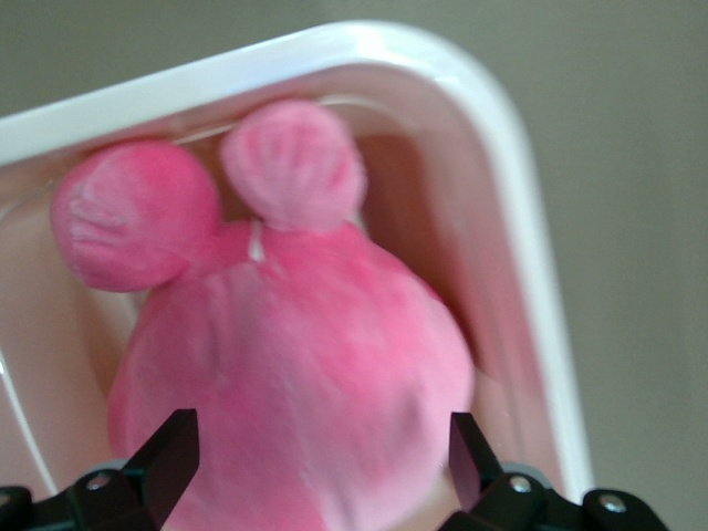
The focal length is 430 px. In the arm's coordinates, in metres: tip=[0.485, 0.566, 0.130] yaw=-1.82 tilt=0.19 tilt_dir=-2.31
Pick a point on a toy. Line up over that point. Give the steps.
Toy: at (321, 364)
Where the gripper would land: (326, 411)
Error right in the picture ~ -0.002 m
Error up in the picture ~ 0.019 m
Picture right, in the arm's axes = (cos(yaw), sin(yaw)) = (cos(-1.82), sin(-1.82)) = (-0.247, -0.969)
Picture up, in the arm's axes = (-sin(yaw), cos(yaw)) = (0.969, -0.247)
Move = error right * picture right + error up * picture up = -0.002 * (-0.247, -0.969) + 0.019 * (0.969, -0.247) = (0.019, -0.003) m
Target = tip + move = (0.485, 0.566) + (0.019, -0.003) = (0.504, 0.563) m
Distance to move = sqrt(0.019**2 + (-0.003)**2) = 0.019 m
Lined up before moving (within 0.02 m)? 0.019 < 0.02, so yes
